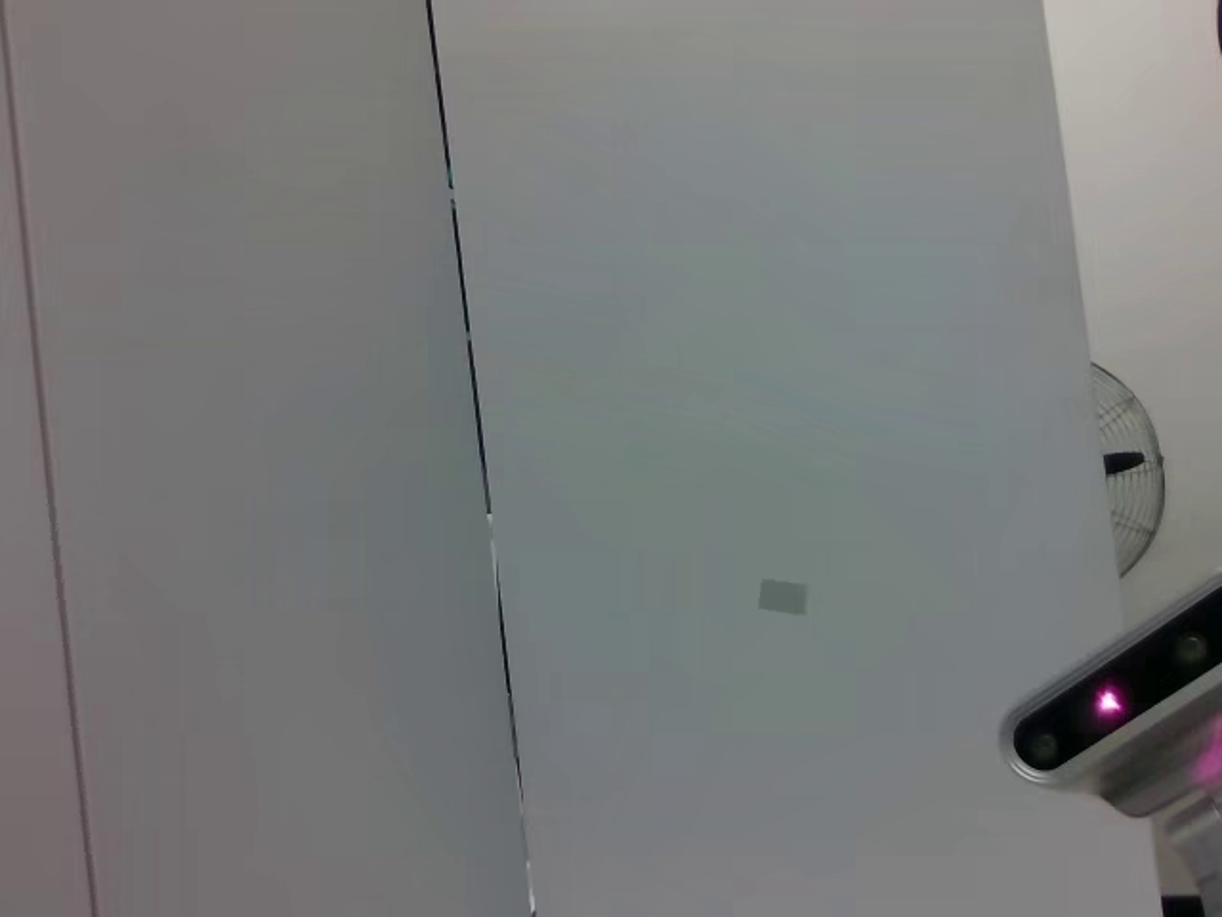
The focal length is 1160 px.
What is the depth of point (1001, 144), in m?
0.715
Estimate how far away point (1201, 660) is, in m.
0.243
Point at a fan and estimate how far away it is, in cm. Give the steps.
Location: (1127, 430)
Endpoints: (1122, 383), (1145, 551)
Size in pixels = √((1145 − 1122)² + (551 − 383)²) = 170 px
Actual size ≈ 32.3 cm
Depth = focal length × actual size ÷ size in pixels = 1160 × 32.3 ÷ 170 = 220.4 cm
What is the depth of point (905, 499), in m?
0.734
